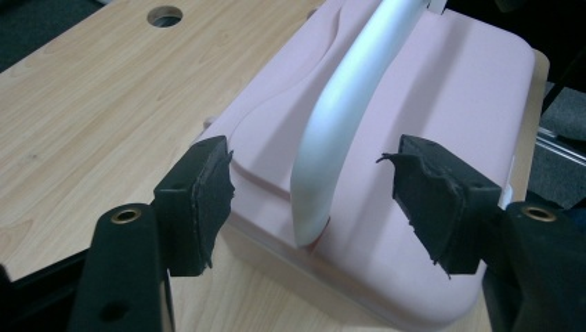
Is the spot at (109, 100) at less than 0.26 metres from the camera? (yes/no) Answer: no
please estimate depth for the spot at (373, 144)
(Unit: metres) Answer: 0.197 metres
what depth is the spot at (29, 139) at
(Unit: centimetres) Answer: 32.1 centimetres
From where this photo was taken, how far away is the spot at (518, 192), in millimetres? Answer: 326 millimetres
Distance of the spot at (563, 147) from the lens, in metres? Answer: 1.175 metres
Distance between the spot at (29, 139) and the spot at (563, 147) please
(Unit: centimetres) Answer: 159.8 centimetres
